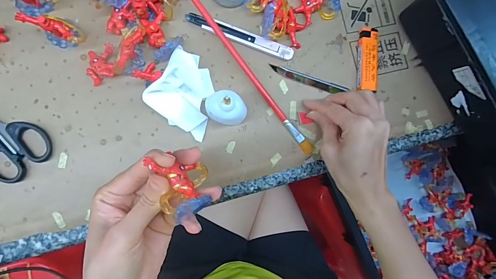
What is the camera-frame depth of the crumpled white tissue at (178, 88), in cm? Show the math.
Opposite edges: (143, 91), (204, 136)
Physical span across the view ≈ 8.3 cm
Span in the image = sqrt((204 - 143)^2 + (136 - 91)^2) = 76 px
Focal length ≈ 290 px
Depth = focal length * physical span / span in the image = 290 * 8.3 / 76 = 31.7 cm
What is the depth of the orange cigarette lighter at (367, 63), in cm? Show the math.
Opposite edges: (368, 27), (366, 90)
Physical span across the view ≈ 7.9 cm
Span in the image = sqrt((368 - 366)^2 + (90 - 27)^2) = 63 px
Depth = focal length * physical span / span in the image = 290 * 7.9 / 63 = 36.4 cm
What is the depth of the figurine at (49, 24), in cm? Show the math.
Opposite edges: (16, 12), (83, 42)
Physical span across the view ≈ 7.7 cm
Span in the image = sqrt((83 - 16)^2 + (42 - 12)^2) = 73 px
Depth = focal length * physical span / span in the image = 290 * 7.7 / 73 = 30.6 cm
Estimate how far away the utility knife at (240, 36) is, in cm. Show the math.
Opposite edges: (185, 14), (293, 56)
Physical span across the view ≈ 13.8 cm
Span in the image = sqrt((293 - 185)^2 + (56 - 14)^2) = 116 px
Depth = focal length * physical span / span in the image = 290 * 13.8 / 116 = 34.5 cm
